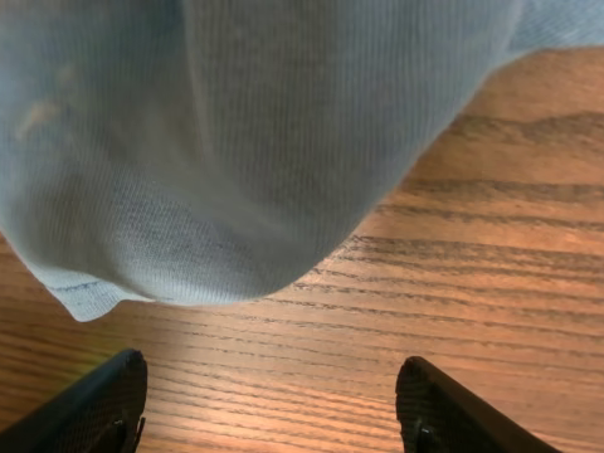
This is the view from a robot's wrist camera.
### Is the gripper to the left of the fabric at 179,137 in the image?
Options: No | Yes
No

